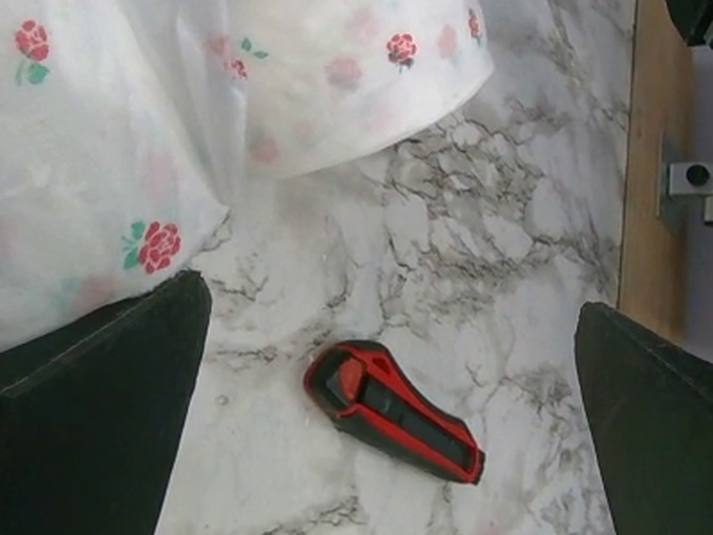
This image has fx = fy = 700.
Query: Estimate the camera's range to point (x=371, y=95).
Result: The depth is 0.193m.
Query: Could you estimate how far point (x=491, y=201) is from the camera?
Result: About 0.450m.
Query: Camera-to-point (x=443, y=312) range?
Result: Around 0.403m.
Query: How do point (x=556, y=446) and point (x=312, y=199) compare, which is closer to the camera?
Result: Point (x=312, y=199) sits closer.
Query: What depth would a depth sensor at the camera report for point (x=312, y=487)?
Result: Depth: 0.314m.
